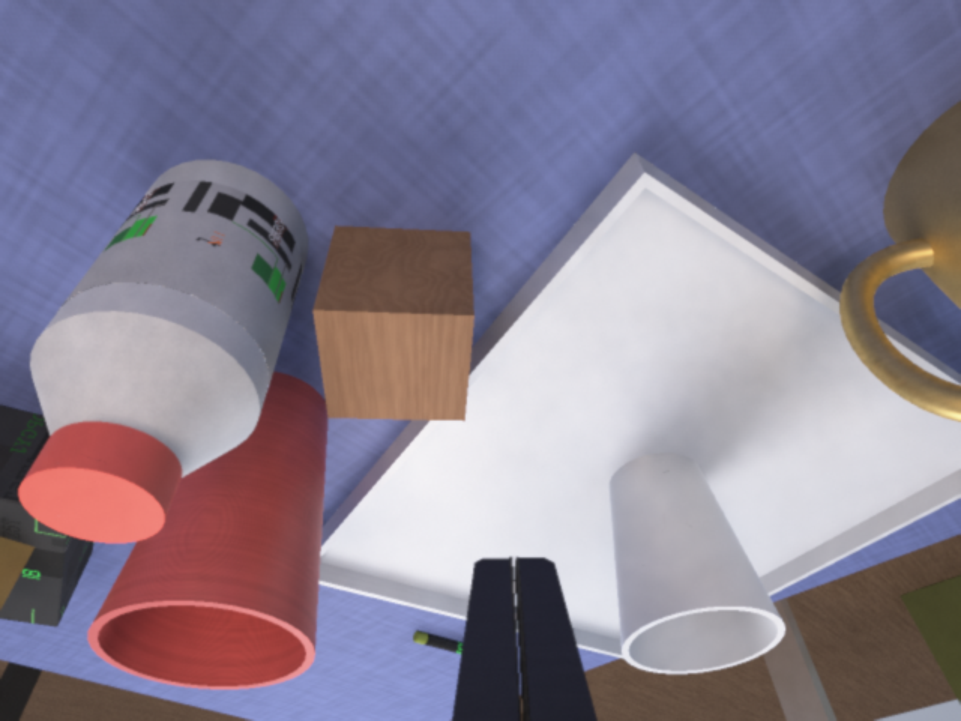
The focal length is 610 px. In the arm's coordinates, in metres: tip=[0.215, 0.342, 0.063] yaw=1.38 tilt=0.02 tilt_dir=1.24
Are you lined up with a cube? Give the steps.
Cube: pixel (395, 323)
Where the gripper would land: (485, 226)
Offset right in the picture ≈ -0.031 m
Offset up in the picture ≈ -0.005 m
Picture right, in the arm's axes = (cos(yaw), sin(yaw)) = (cos(1.38), sin(1.38)) = (0.190, 0.982)
Picture up, in the arm's axes = (-sin(yaw), cos(yaw)) = (-0.982, 0.190)
Move = offset right × picture right + offset up × picture up = -0.031 × (0.190, 0.982) + (-0.005) × (-0.982, 0.190) = (-0.001, -0.031) m
Target = tip + move = (0.215, 0.342) + (-0.001, -0.031) = (0.214, 0.311) m
Distance to move = √((-0.001)² + (-0.031)²) = 0.031 m
Lined up (within 0.02 m)? 0.031 ≥ 0.02, so no
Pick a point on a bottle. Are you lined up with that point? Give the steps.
Bottle: pixel (162, 349)
Where the gripper would land: (485, 226)
Offset right in the picture ≈ -0.082 m
Offset up in the picture ≈ 0.019 m (measured parallel to the ground, though from here the point appears below the landing spot)
Picture right, in the arm's axes = (cos(yaw), sin(yaw)) = (cos(1.38), sin(1.38)) = (0.190, 0.982)
Picture up, in the arm's axes = (-sin(yaw), cos(yaw)) = (-0.982, 0.190)
Move = offset right × picture right + offset up × picture up = -0.082 × (0.190, 0.982) + 0.019 × (-0.982, 0.190) = (-0.034, -0.077) m
Target = tip + move = (0.215, 0.342) + (-0.034, -0.077) = (0.181, 0.265) m
Distance to move = √((-0.034)² + (-0.077)²) = 0.084 m
Lined up (within 0.02 m)? 0.084 ≥ 0.02, so no
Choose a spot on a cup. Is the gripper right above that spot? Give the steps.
Cup: pixel (230, 561)
Where the gripper would land: (485, 226)
Offset right in the picture ≈ -0.085 m
Offset up in the picture ≈ -0.065 m
Picture right, in the arm's axes = (cos(yaw), sin(yaw)) = (cos(1.38), sin(1.38)) = (0.190, 0.982)
Picture up, in the arm's axes = (-sin(yaw), cos(yaw)) = (-0.982, 0.190)
Move = offset right × picture right + offset up × picture up = -0.085 × (0.190, 0.982) + (-0.065) × (-0.982, 0.190) = (0.048, -0.096) m
Target = tip + move = (0.215, 0.342) + (0.048, -0.096) = (0.263, 0.246) m
Distance to move = √(0.048² + (-0.096)²) = 0.107 m
Lined up (within 0.02 m)? 0.107 ≥ 0.02, so no
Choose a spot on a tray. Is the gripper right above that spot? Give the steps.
Tray: pixel (638, 388)
Where the gripper would land: (485, 226)
Offset right in the picture ≈ 0.073 m
Offset up in the picture ≈ -0.084 m
Picture right, in the arm's axes = (cos(yaw), sin(yaw)) = (cos(1.38), sin(1.38)) = (0.190, 0.982)
Picture up, in the arm's axes = (-sin(yaw), cos(yaw)) = (-0.982, 0.190)
Move = offset right × picture right + offset up × picture up = 0.073 × (0.190, 0.982) + (-0.084) × (-0.982, 0.190) = (0.096, 0.056) m
Target = tip + move = (0.215, 0.342) + (0.096, 0.056) = (0.311, 0.398) m
Distance to move = √(0.096² + 0.056²) = 0.111 m
Lined up (within 0.02 m)? 0.111 ≥ 0.02, so no
